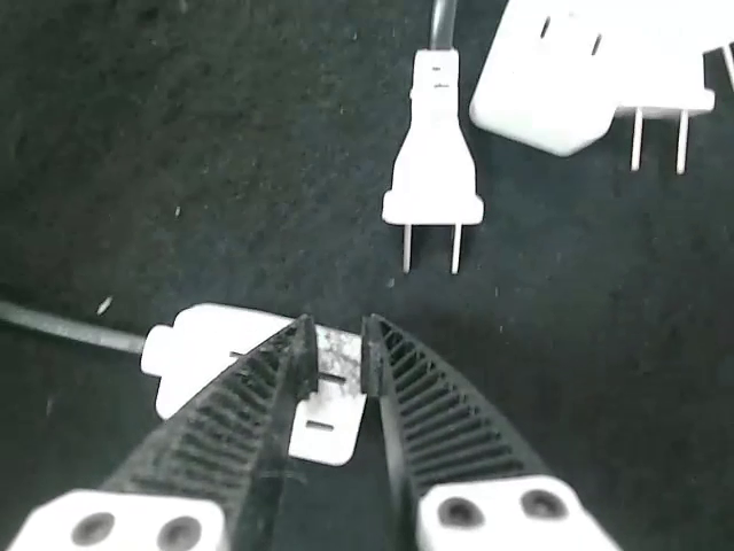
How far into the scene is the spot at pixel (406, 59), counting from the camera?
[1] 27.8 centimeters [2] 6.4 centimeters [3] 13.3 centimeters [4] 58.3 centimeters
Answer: 3
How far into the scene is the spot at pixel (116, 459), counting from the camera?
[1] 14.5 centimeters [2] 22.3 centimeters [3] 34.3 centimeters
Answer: 1
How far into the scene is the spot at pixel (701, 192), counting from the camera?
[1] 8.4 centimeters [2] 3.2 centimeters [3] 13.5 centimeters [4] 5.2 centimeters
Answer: 3
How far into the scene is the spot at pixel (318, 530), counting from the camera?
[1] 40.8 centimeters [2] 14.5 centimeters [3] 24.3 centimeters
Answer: 2
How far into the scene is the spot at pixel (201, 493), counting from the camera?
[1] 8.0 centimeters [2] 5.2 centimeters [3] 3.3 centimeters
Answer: 1
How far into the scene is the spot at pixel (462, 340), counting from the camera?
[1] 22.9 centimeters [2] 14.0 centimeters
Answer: 2
